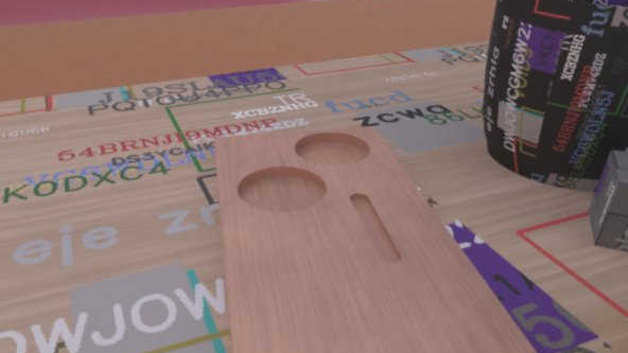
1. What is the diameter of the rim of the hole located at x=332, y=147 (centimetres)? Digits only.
5
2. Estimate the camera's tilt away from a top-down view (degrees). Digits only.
61
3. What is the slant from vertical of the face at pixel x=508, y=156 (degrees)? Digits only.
16
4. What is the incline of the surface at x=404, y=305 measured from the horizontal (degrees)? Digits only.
0
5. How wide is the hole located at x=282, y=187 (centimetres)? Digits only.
5
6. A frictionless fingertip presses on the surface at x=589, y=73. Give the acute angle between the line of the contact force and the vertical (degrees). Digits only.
87
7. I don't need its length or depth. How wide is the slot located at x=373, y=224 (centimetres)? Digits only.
1
